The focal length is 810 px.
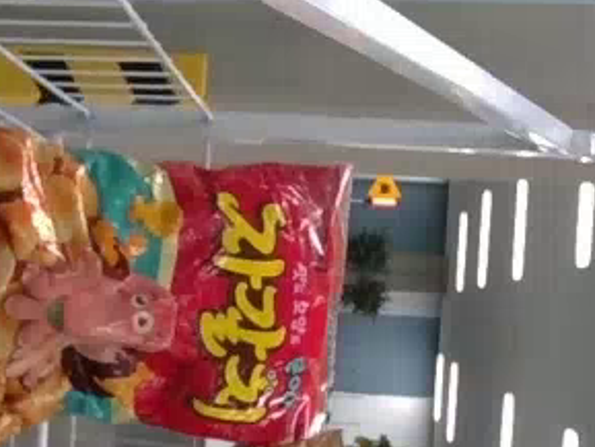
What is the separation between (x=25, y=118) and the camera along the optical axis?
518 mm

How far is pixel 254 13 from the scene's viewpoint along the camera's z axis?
158.1 centimetres

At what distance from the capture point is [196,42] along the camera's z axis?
1587mm

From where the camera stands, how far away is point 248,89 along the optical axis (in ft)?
5.152

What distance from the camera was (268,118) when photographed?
50.8 cm

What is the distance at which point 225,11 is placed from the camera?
158.7 centimetres

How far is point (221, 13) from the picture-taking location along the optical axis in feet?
5.208
